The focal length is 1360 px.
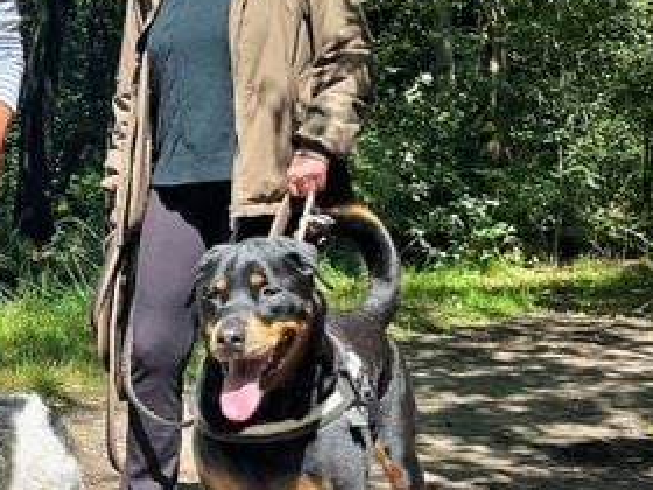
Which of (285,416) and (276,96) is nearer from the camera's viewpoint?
(285,416)

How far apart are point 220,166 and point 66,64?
27.2m

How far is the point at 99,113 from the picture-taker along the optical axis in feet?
93.8

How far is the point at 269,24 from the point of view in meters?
4.11

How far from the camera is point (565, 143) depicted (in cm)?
1809

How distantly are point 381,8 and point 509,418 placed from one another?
13.9 meters

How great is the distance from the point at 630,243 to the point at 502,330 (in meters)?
8.60

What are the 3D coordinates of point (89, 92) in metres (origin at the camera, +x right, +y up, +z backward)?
(-5.09, 3.30, -29.03)

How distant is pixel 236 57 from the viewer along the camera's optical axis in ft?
13.5

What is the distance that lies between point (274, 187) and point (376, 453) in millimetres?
831

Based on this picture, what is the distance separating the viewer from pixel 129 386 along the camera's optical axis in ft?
14.6

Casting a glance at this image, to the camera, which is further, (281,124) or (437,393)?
(437,393)

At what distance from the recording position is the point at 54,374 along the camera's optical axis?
24.9 feet

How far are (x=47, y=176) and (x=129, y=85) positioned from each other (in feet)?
47.7

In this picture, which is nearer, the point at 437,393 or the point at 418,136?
the point at 437,393

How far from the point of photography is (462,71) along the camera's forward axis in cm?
1973

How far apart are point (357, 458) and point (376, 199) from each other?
1253 cm

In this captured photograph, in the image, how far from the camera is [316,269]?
3.28m

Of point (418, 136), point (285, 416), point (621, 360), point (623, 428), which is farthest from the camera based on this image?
point (418, 136)

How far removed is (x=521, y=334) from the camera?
34.3 feet

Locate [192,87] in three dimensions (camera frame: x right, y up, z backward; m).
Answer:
(-0.42, 0.49, -4.20)

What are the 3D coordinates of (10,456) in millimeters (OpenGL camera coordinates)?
(-955, -641, -4051)

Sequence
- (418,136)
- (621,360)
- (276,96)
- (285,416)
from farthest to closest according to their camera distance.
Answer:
(418,136) > (621,360) > (276,96) > (285,416)
